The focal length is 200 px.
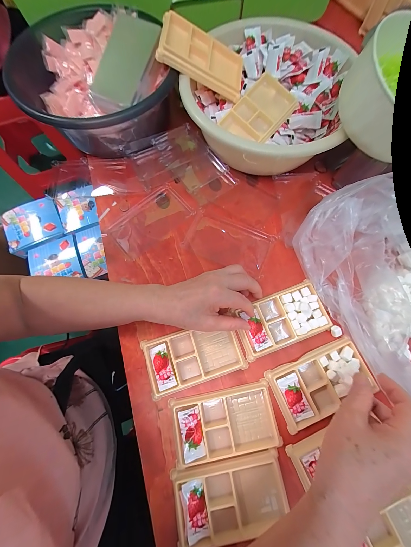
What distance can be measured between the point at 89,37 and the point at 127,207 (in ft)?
0.97

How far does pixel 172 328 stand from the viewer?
1.009ft

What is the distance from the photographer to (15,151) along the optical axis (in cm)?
115.2

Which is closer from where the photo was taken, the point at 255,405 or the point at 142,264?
the point at 255,405

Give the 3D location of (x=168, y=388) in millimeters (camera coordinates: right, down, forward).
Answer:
(-50, 156, 274)

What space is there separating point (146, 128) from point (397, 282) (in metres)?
0.47

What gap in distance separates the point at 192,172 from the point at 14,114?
78.6cm

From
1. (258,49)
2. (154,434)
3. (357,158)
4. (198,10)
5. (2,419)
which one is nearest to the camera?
(2,419)

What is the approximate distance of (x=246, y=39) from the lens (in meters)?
0.35

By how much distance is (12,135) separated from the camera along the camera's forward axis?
1091 millimetres

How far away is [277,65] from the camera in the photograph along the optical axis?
1.126 feet

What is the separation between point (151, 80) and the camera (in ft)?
1.06

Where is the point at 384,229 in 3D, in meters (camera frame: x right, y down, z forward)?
(0.274, -0.067, 0.311)

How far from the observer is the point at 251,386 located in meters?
0.28

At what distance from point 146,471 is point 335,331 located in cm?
31.6

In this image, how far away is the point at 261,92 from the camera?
337 millimetres

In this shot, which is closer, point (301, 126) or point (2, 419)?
point (2, 419)

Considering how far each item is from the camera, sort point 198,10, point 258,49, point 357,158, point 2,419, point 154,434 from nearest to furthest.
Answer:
point 2,419 < point 154,434 < point 357,158 < point 258,49 < point 198,10

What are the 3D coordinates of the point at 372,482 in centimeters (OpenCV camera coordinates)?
(14.2, 17.8, 17.2)

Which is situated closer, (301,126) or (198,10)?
(301,126)

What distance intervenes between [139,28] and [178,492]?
0.64 metres

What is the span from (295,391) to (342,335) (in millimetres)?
110

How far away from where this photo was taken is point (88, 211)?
2.163ft
